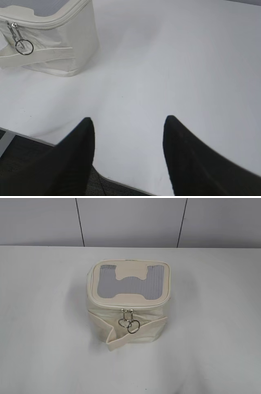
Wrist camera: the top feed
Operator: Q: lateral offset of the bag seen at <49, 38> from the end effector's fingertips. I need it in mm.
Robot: left: 137 millimetres
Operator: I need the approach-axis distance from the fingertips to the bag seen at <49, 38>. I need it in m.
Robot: roughly 0.270 metres
